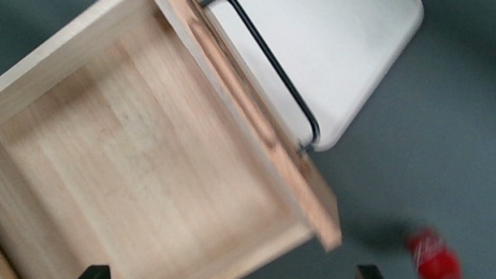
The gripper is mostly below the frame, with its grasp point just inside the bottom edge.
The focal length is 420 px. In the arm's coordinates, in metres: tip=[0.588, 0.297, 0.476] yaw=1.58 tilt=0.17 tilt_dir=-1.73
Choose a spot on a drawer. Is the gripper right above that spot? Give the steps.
Drawer: at (121, 173)
Going straight down, the gripper lands at: (277, 181)
Offset right in the picture ~ -0.169 m
Offset up in the picture ~ -0.015 m
Picture right, in the arm's axes = (cos(yaw), sin(yaw)) = (cos(1.58), sin(1.58)) = (-0.009, 1.000)
Picture up, in the arm's axes = (-sin(yaw), cos(yaw)) = (-1.000, -0.009)
Move = offset right * picture right + offset up * picture up = -0.169 * (-0.009, 1.000) + (-0.015) * (-1.000, -0.009) = (0.017, -0.169) m
Target = tip + move = (0.588, 0.297) + (0.017, -0.169) = (0.605, 0.128) m
Length of the move = sqrt(0.017**2 + (-0.169)**2) = 0.170 m
Lined up (within 0.02 m)? 0.170 >= 0.02, so no
